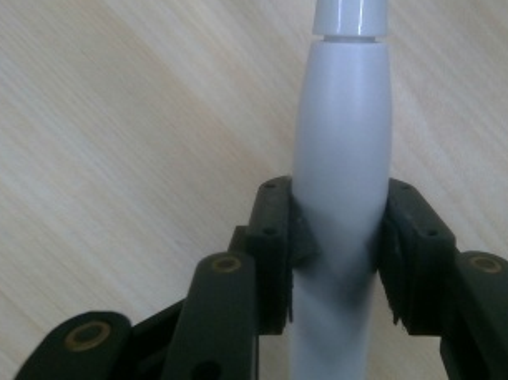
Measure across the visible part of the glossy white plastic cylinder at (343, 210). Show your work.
Physical size: about 2.0 cm
Edge pixels: (301, 208), (382, 212)
Size in the image = sqrt((382 - 301)^2 + (212 - 208)^2) = 81 px
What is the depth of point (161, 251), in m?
0.151
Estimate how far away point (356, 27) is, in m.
0.076
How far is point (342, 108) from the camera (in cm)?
7.9
